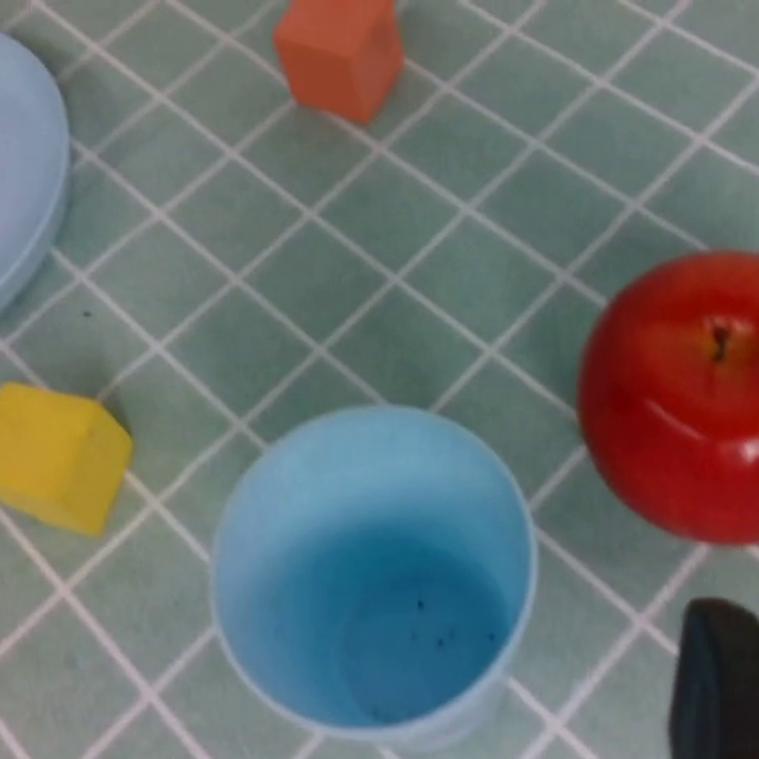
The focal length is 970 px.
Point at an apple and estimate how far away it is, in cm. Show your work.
Pixel: (729, 384)
Opposite edges: (730, 251), (730, 542)
Span in the image = 542 - 251 = 291 px
True span ≈ 8.7 cm
Depth = focal length · true span / span in the image = 970 · 8.7 / 291 = 29.0 cm
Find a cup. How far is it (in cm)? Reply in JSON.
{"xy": [373, 581], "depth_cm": 30.5}
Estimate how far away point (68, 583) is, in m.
0.33
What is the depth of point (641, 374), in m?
0.27
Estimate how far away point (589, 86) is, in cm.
41.3
